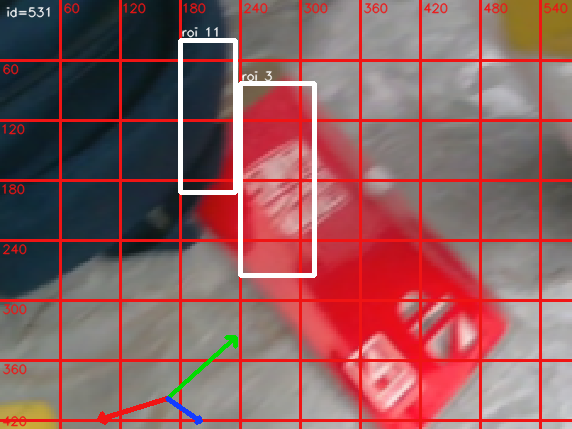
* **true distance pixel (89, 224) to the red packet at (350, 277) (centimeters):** 10.3
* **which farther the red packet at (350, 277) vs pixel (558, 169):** pixel (558, 169)
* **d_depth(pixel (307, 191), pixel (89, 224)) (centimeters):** 7.1
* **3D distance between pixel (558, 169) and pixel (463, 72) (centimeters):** 7.2
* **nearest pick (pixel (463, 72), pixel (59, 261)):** pixel (59, 261)
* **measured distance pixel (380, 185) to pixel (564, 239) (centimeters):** 9.9
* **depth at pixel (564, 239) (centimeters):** 28.9
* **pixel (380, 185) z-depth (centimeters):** 26.4
